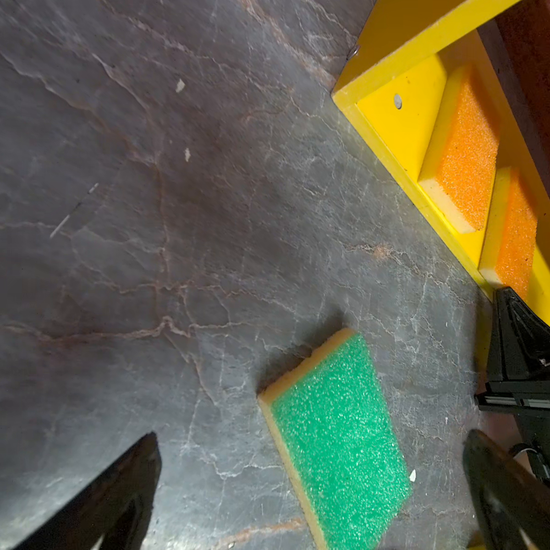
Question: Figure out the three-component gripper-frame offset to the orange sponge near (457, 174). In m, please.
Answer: Right by 0.114 m / up by 0.044 m / forward by 0.181 m

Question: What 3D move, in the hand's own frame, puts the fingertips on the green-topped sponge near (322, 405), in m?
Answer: Right by 0.007 m / down by 0.047 m / forward by 0.058 m

